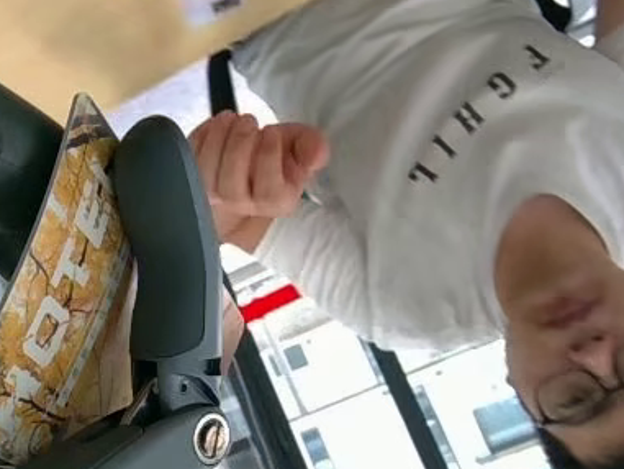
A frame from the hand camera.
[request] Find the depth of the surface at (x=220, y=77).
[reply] 48.1 inches
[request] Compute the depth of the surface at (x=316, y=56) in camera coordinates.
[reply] 33.9 inches
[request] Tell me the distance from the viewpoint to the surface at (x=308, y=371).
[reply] 147.5 inches
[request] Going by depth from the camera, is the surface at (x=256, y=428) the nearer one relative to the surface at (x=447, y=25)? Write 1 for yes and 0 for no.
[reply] 0
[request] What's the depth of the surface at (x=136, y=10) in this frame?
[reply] 22.1 inches
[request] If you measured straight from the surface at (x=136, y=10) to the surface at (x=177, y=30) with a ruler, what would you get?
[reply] 2.3 inches
